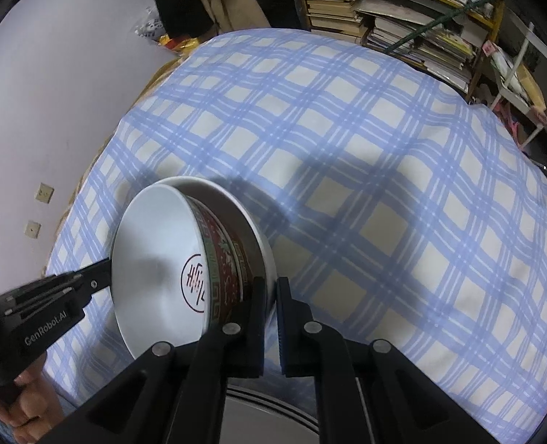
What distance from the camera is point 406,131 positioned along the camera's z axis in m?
0.165

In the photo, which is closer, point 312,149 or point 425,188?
point 425,188

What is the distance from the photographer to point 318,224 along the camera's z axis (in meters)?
0.160

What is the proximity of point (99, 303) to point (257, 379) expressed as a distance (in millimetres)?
202

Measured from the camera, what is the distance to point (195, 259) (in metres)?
0.148

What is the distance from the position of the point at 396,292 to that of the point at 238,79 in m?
0.269

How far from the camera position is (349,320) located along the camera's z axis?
0.454 ft

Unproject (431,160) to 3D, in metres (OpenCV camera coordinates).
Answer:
(0.133, -0.052, 0.151)

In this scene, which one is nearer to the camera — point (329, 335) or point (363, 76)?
point (329, 335)

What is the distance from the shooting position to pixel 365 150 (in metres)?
0.169

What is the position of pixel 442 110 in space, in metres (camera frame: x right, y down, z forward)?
(0.176, -0.117, 0.162)

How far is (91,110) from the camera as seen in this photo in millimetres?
655

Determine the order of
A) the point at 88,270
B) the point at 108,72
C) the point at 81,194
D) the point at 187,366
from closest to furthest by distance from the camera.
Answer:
1. the point at 187,366
2. the point at 88,270
3. the point at 81,194
4. the point at 108,72

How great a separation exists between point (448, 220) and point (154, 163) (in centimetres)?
28.6

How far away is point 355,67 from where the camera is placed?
0.196 m

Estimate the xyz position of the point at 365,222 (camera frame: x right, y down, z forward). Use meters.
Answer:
(0.066, 0.000, 0.151)

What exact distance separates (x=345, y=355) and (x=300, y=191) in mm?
129

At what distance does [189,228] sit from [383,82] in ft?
0.775

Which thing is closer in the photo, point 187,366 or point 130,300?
point 187,366

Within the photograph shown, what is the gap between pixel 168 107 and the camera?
0.242m

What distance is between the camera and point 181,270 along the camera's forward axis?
0.152 m

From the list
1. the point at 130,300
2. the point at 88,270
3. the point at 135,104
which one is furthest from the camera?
the point at 135,104

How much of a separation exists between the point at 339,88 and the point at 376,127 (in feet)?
0.195
